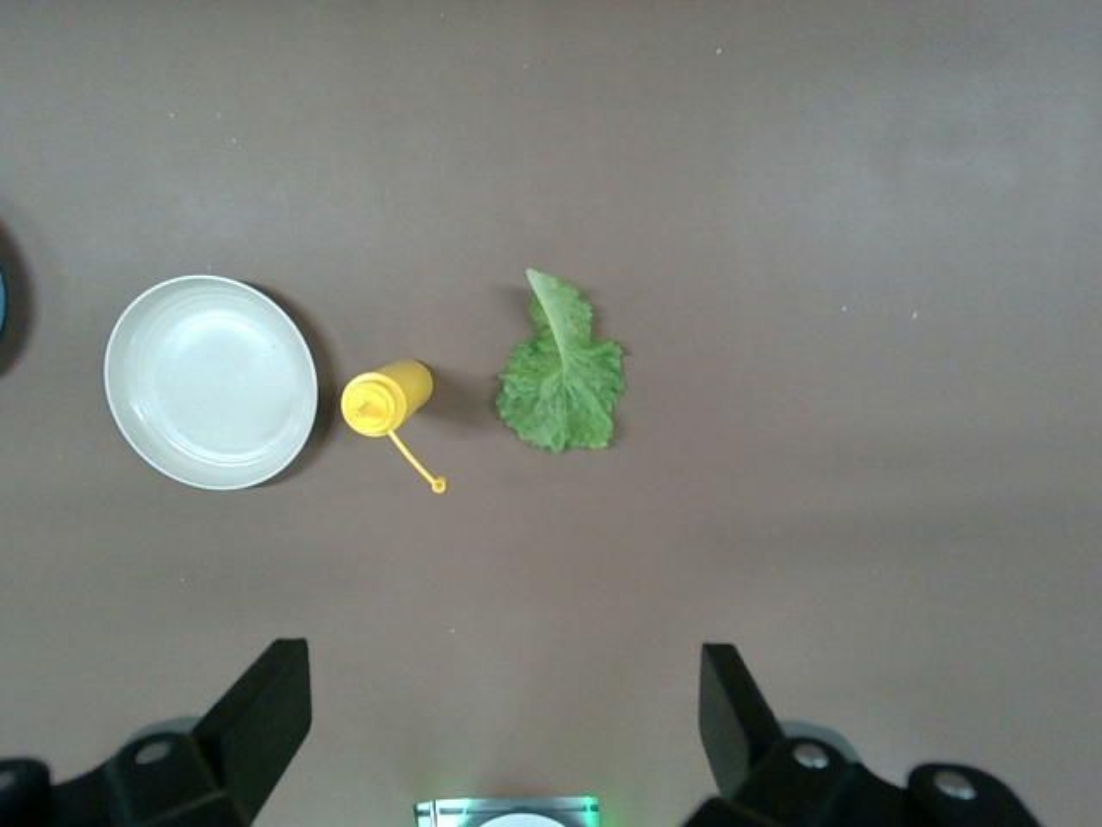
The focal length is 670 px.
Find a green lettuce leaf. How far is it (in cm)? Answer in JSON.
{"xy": [560, 369], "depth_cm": 60.1}
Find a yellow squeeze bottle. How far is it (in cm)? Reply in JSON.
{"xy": [381, 402], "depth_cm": 48.1}
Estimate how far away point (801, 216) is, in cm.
59.2
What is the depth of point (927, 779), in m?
0.098
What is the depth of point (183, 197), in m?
0.602
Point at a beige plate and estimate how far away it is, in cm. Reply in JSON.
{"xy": [210, 381], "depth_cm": 62.8}
